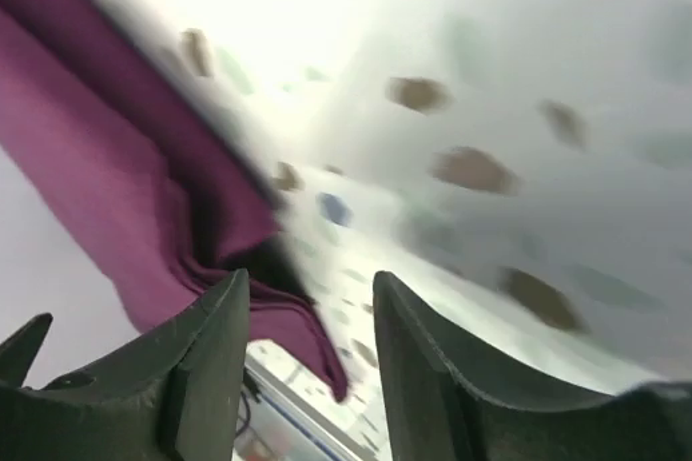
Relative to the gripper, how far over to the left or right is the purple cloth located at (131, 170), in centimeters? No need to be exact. 6 cm to the left.
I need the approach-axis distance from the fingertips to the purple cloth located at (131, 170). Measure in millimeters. 43 mm.
